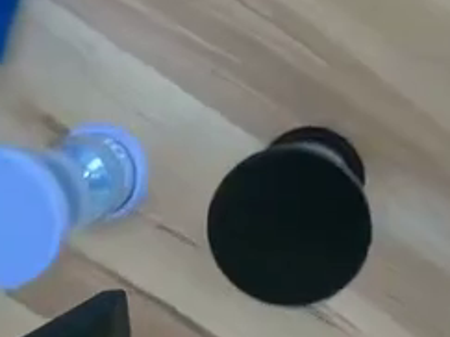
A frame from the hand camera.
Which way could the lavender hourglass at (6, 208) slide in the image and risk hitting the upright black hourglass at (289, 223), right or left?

Right

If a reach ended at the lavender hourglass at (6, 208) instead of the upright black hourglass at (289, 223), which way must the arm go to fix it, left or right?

Right

